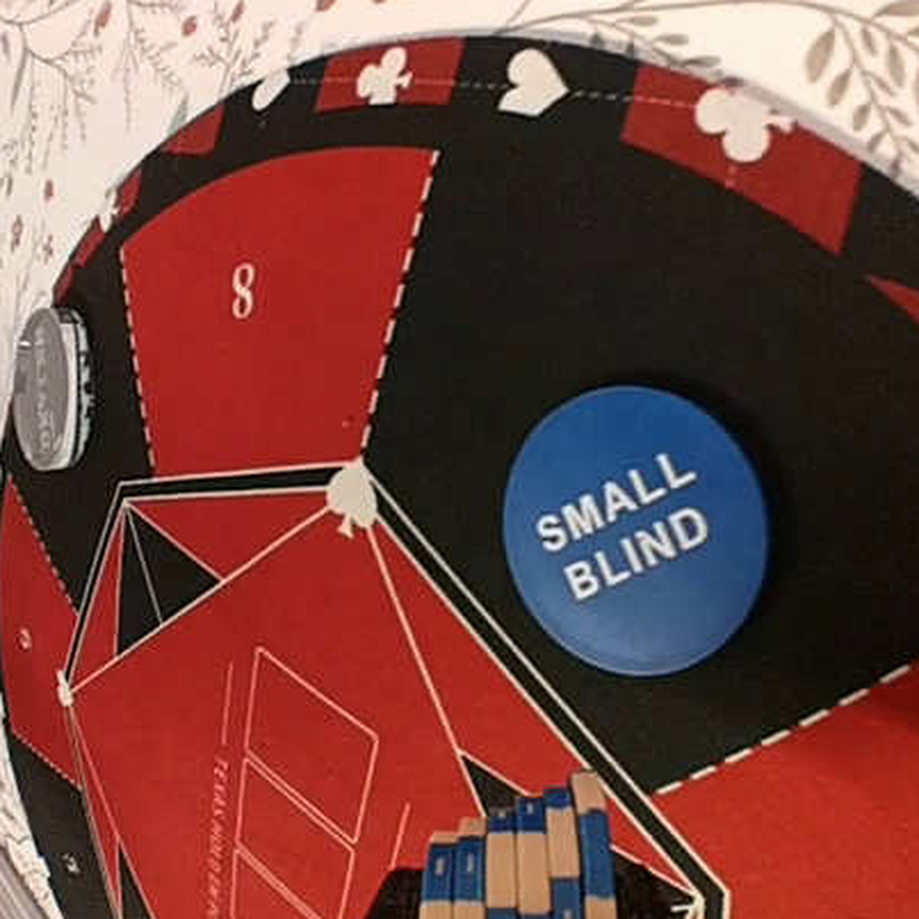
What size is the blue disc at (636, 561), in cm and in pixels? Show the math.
Real span ≈ 4.8 cm
Opposite edges: (636, 386), (636, 673)
Apparent span = 673 - 386 = 287 px
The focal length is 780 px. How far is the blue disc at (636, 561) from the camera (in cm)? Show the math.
Distance from the camera = focal length · real span / apparent span = 780 · 4.8 / 287 = 13.0 cm
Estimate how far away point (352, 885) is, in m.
0.18
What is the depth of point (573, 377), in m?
0.14
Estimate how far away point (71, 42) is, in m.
0.25
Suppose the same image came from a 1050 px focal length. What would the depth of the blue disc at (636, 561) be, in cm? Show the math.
Distance from the camera = focal length · real span / apparent span = 1050 · 4.8 / 287 = 17.6 cm
